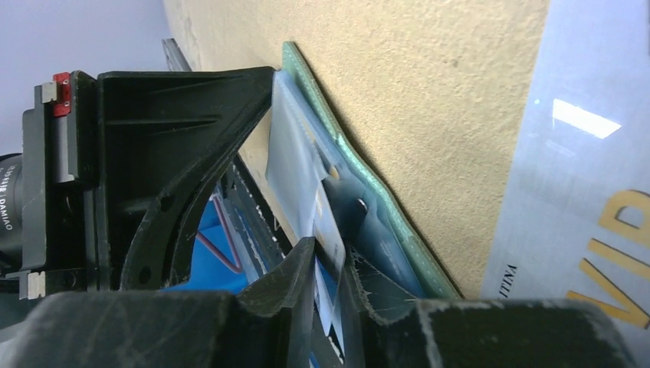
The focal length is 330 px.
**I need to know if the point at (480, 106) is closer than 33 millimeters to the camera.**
No

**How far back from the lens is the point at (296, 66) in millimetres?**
141

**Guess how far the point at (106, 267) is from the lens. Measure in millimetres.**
137

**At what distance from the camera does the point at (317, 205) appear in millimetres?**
140

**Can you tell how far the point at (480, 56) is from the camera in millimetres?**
69

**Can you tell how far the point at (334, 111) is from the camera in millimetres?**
131

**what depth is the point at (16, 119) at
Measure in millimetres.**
578

